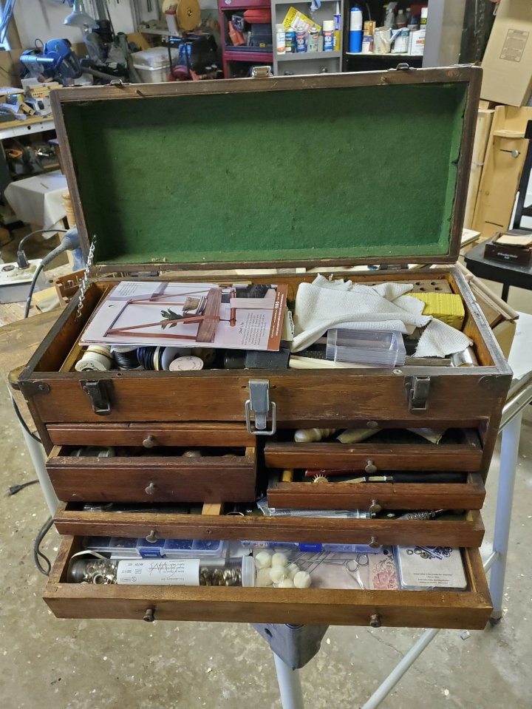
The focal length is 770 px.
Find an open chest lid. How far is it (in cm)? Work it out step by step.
Location: (270, 170)
Edges: (69, 176), (471, 158)
Apparent span = sqrt((471 - 69)^2 + (176 - 158)^2) = 402 px
Actual span ≈ 48.7 cm
Distance from the camera = focal length * actual span / apparent span = 770 * 48.7 / 402 = 93.3 cm
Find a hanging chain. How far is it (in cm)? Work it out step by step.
Location: (86, 278)
Edges: (77, 319), (94, 236)
Apparent span = sqrt((94 - 77)^2 + (319 - 236)^2) = 85 px
Actual span ≈ 10.1 cm
Distance from the camera = focal length * actual span / apparent span = 770 * 10.1 / 85 = 91.5 cm
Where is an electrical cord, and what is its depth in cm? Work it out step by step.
Location: (62, 247)
Edges: (24, 317), (76, 227)
Apparent span = sqrt((76 - 24)^2 + (317 - 227)^2) = 104 px
Actual span ≈ 14.5 cm
Distance from the camera = focal length * actual span / apparent span = 770 * 14.5 / 104 = 107.4 cm
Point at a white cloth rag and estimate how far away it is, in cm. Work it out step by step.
Location: (369, 315)
Edges: (295, 302), (470, 340)
Apparent span = sqrt((470 - 295)^2 + (340 - 302)^2) = 179 px
Actual span ≈ 20.2 cm
Distance from the camera = focal length * actual span / apparent span = 770 * 20.2 / 179 = 86.9 cm
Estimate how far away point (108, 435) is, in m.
0.78
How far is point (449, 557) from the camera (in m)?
0.76
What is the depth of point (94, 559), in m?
0.79
